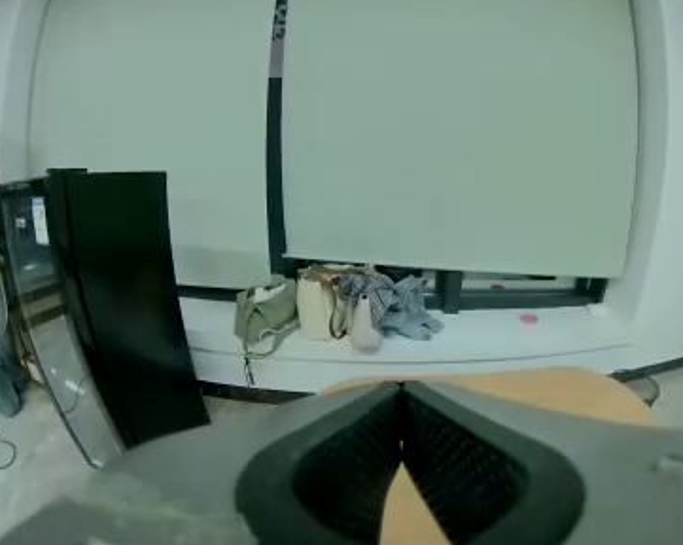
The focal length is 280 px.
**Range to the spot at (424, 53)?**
89.8 centimeters.

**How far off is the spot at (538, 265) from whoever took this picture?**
111.2 centimeters.

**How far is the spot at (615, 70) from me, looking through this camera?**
72.4 centimeters.

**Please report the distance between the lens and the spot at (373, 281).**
102.8 centimeters.

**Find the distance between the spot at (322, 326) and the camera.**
112.7 centimeters.

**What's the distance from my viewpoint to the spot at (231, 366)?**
125.4 centimeters.

